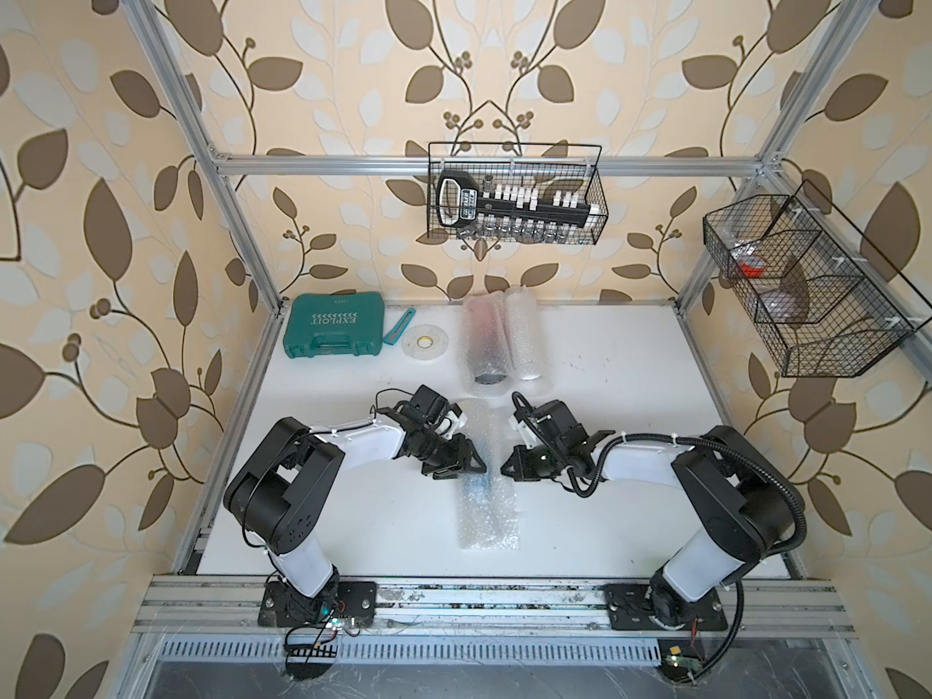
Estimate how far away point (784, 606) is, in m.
0.77
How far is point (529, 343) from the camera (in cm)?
103.6
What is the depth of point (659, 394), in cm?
103.7
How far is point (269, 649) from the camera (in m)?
0.72
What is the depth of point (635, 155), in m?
0.93
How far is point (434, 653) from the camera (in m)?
0.71
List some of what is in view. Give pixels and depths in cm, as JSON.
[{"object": "silver compact disc", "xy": [426, 341], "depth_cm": 114.1}, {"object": "bubble wrapped clear cylinder", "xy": [524, 337], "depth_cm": 104.9}, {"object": "aluminium front rail", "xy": [170, 606], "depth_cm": 77.0}, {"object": "green plastic tool case", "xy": [353, 324], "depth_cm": 111.9}, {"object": "bubble wrapped dark cylinder", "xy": [490, 352], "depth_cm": 99.5}, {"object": "red item in basket", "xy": [744, 270], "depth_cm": 82.9}]
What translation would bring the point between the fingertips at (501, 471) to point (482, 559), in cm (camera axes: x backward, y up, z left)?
10.5, -13.5, 4.9
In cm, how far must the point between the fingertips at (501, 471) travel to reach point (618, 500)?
24.2
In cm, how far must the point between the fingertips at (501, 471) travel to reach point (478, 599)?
24.5
